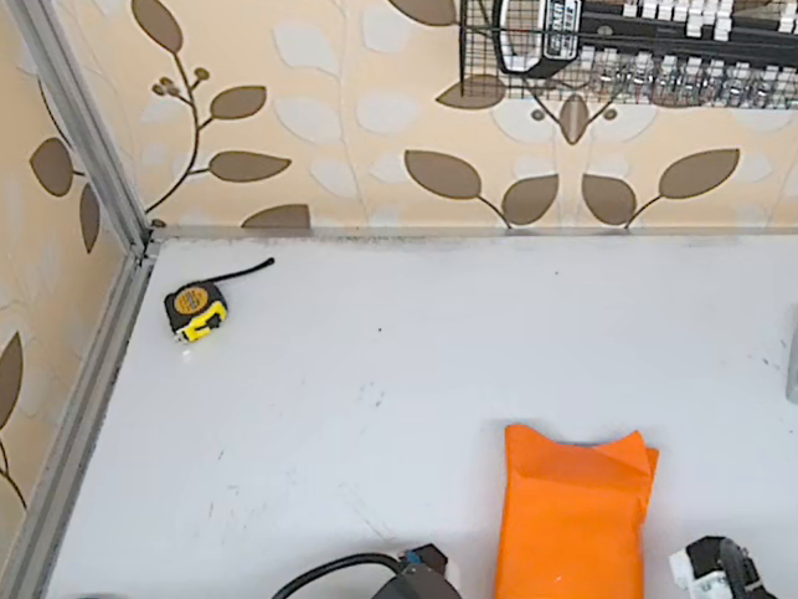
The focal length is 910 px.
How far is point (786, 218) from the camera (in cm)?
124.2
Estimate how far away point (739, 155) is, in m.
1.166
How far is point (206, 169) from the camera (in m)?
1.189
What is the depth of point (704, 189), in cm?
121.3
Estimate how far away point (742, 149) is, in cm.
116.5
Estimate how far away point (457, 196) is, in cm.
123.0
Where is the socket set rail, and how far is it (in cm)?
(545, 27), 86.1 cm
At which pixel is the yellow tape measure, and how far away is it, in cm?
(192, 310), 110.3 cm
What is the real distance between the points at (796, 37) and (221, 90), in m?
0.663
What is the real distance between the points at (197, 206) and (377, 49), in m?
0.374
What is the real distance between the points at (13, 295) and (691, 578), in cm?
77.1
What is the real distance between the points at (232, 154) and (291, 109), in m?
0.106
